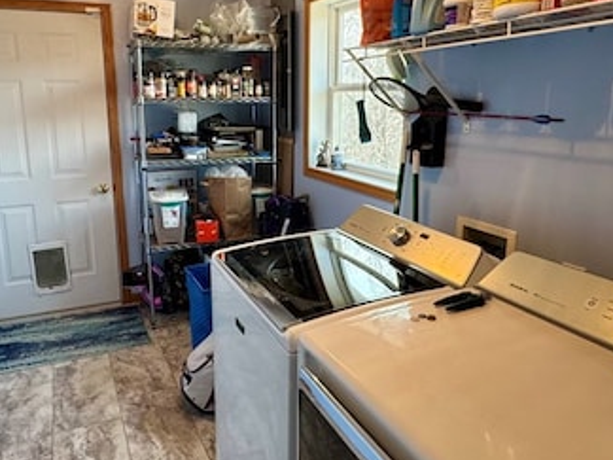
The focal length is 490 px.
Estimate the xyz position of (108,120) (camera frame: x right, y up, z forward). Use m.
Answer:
(-1.28, 0.71, 3.05)

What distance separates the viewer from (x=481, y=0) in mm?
1234

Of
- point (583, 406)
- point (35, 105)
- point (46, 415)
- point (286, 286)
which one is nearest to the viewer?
point (583, 406)

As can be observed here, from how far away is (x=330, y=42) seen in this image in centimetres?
276

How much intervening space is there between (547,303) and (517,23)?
67 cm

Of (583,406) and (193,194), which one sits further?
(193,194)

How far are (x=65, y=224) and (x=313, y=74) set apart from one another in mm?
1841

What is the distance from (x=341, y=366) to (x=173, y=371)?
1880 mm

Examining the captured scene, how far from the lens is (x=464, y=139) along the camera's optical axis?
5.52 ft

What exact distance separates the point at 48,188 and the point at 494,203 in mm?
2637

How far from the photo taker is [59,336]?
294cm

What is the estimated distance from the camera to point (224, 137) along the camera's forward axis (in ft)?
10.3

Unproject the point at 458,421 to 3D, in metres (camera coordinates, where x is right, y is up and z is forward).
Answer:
(0.23, -0.29, 0.80)

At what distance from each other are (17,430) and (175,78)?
80.2 inches

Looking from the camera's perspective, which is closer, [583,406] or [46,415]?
[583,406]

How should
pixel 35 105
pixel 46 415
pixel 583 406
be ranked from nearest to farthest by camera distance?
pixel 583 406 < pixel 46 415 < pixel 35 105

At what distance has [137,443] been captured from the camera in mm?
2075

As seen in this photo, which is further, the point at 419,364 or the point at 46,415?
the point at 46,415

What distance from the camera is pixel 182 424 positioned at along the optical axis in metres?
2.20

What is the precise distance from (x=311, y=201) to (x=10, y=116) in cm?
189

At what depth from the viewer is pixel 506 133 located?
5.04 feet

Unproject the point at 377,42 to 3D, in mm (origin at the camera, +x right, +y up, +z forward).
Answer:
(227, 622, 1612)

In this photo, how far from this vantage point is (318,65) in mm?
2777
